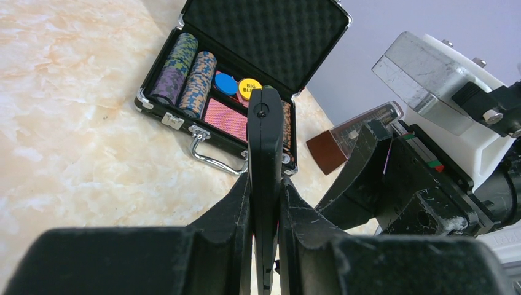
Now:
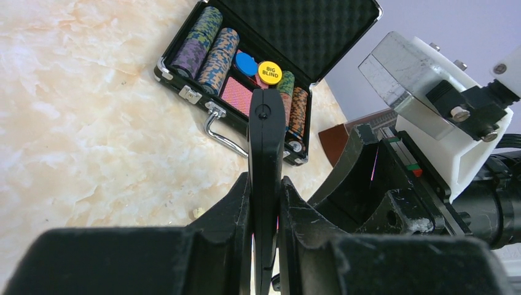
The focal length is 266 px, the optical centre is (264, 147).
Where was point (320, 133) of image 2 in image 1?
[308, 142]
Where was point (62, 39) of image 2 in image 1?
[40, 82]
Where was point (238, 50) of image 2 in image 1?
[216, 72]
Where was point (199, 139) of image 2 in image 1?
[187, 163]
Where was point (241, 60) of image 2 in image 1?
[220, 81]
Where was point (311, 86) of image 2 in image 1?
[293, 97]
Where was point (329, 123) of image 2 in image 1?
[316, 131]
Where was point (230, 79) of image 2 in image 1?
[211, 101]
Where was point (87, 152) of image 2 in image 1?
[74, 191]
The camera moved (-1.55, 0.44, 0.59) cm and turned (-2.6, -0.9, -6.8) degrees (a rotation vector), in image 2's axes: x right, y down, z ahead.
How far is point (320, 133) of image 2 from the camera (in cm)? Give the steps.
In image 1: (308, 142)
Lens distortion: small
Corrected for the turn = (308, 142) rotated by (2.6, 0.9, 6.8) degrees = (313, 135)
Parallax in x = 313 - 320 = -7 px, too small to triangulate
Estimated depth ≈ 62.3 cm
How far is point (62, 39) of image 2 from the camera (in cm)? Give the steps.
In image 1: (40, 82)
Lens distortion: small
Corrected for the turn = (40, 82) rotated by (2.6, 0.9, 6.8) degrees = (54, 44)
Parallax in x = 54 - 62 = -8 px, too small to triangulate
Estimated depth ≈ 32.8 cm
